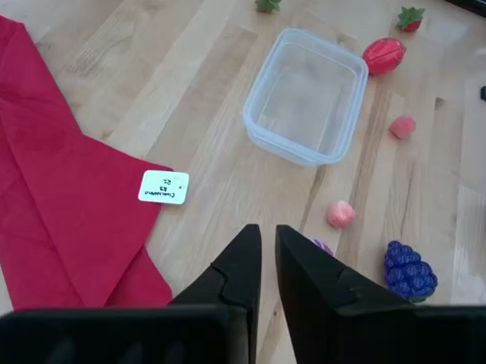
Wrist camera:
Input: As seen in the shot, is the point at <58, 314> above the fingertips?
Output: no
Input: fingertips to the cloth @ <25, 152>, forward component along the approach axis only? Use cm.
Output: 21.8 cm
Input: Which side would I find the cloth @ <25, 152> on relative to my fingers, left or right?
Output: left
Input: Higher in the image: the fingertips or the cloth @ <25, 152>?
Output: the cloth @ <25, 152>
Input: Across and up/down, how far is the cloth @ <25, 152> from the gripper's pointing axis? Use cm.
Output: 22.5 cm to the left, then 2.4 cm down
